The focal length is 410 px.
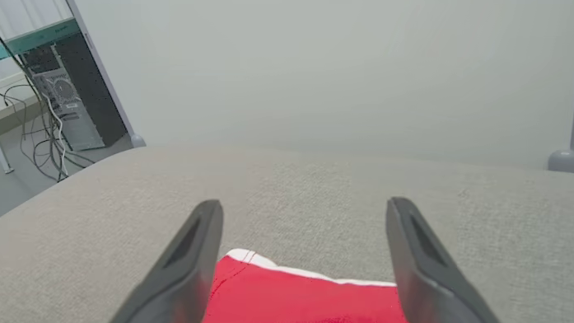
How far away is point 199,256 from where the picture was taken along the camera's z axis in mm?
85

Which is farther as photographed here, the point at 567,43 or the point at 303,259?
the point at 567,43

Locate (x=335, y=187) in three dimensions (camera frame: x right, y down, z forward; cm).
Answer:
(4.9, 2.7, 41.2)

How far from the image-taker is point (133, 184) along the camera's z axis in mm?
543

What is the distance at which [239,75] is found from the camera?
804 mm

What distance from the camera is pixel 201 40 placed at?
0.807m

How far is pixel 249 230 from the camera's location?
37.6cm

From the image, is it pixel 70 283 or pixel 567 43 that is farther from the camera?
pixel 567 43

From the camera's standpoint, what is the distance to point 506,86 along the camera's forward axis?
57.1cm

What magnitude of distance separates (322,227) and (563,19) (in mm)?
425

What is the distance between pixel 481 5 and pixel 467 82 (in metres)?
0.108

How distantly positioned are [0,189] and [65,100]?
356 millimetres

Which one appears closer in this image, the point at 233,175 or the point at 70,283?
the point at 70,283

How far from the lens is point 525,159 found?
601 mm

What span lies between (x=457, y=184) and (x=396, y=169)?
0.234 feet

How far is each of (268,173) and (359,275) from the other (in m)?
0.225

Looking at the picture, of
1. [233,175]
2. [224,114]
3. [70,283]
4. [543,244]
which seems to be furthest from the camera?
[224,114]

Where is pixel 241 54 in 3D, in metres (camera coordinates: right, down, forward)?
(-0.086, -0.201, 0.778)

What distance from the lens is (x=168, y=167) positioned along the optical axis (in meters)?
0.569

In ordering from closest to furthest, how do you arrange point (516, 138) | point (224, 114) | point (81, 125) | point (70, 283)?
point (70, 283)
point (516, 138)
point (224, 114)
point (81, 125)

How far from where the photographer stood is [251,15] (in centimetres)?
72.6

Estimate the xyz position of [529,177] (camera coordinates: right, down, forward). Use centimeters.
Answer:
(21.0, 1.4, 34.5)

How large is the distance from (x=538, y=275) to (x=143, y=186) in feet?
1.466
